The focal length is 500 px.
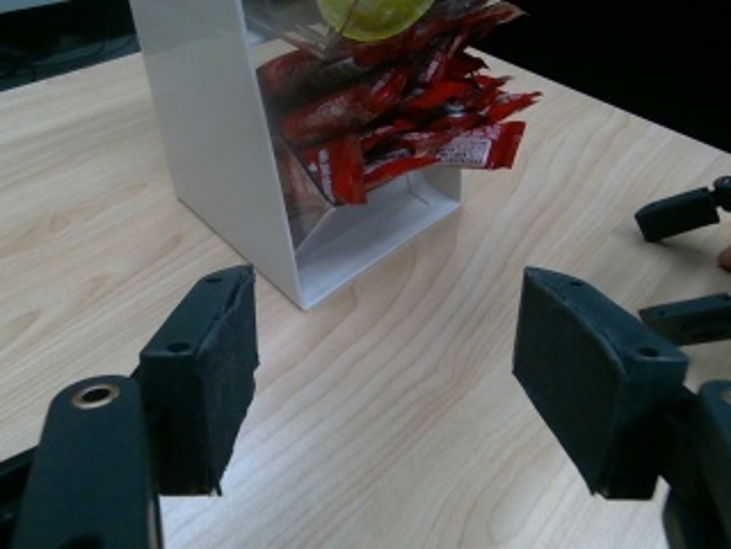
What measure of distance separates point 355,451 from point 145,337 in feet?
0.382

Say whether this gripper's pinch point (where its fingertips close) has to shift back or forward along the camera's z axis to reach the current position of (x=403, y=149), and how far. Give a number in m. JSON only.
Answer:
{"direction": "forward", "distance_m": 0.090}

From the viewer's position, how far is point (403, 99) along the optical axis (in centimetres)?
20.8

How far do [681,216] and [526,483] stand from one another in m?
0.196

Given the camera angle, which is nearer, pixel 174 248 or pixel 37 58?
pixel 174 248

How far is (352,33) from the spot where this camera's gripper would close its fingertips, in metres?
0.107

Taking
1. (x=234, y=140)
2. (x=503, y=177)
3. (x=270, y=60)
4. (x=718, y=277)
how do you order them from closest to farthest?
(x=270, y=60)
(x=234, y=140)
(x=718, y=277)
(x=503, y=177)

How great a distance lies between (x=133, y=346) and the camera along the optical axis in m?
0.234

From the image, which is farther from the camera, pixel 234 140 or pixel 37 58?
pixel 37 58

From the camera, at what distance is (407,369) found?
24.1 cm

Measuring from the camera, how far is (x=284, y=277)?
254mm

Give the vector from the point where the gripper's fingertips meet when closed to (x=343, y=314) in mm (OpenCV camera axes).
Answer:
(-15, 13, 146)

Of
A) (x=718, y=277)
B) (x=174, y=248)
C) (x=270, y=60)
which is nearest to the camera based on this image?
(x=270, y=60)

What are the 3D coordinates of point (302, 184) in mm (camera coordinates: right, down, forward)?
(-27, -38, 207)

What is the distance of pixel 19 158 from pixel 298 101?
244mm

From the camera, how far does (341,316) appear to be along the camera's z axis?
259 mm

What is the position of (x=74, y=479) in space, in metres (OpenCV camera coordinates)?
(-0.032, 0.023, 0.053)

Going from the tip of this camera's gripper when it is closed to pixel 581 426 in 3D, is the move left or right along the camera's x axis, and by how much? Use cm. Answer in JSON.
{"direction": "right", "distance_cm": 3.1}

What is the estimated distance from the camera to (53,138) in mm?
341

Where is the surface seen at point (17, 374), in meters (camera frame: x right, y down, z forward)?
(-0.160, 0.046, 0.217)

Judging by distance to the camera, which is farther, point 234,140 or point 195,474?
point 234,140

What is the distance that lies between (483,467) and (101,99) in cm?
38.0

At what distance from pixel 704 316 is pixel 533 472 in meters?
0.112

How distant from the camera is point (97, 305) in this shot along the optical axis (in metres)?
0.248

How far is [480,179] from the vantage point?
1.161 ft

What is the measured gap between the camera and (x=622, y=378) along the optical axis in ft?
0.232

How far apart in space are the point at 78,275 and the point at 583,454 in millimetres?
263
